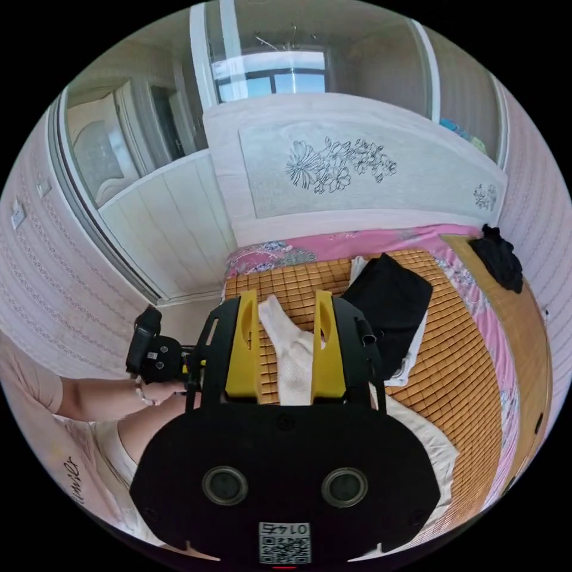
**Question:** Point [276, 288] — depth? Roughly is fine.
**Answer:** 54 centimetres.

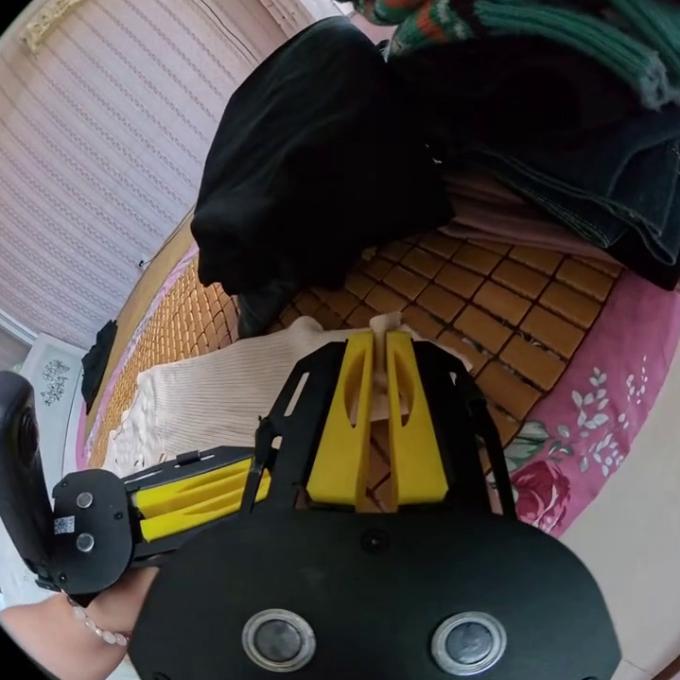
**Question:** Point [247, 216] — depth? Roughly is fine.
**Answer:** 17 centimetres.

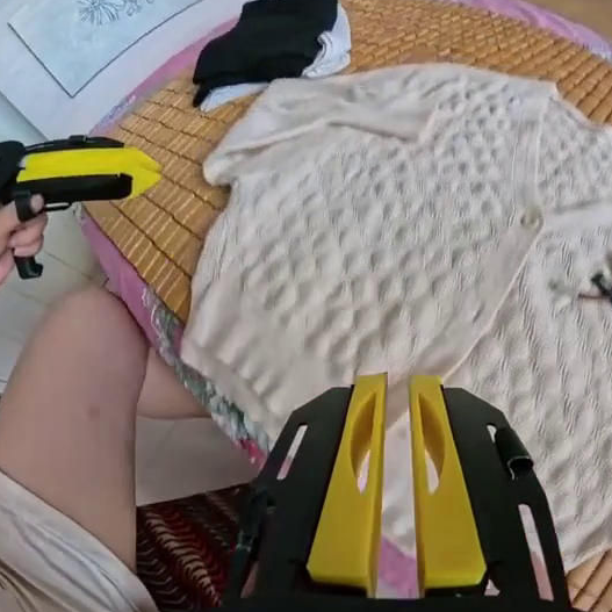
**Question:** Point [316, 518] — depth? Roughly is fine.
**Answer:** 6 centimetres.

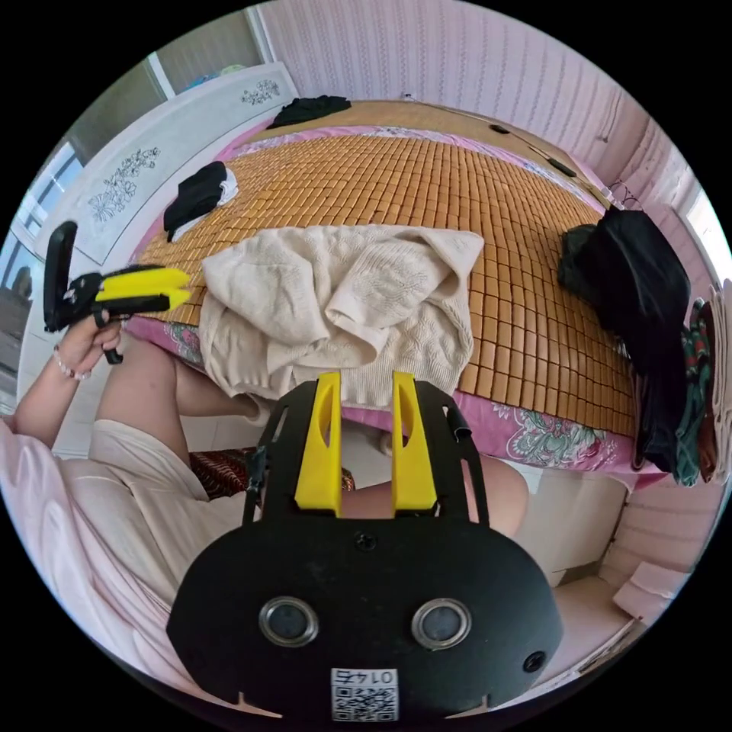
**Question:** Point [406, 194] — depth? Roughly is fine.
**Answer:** 36 centimetres.

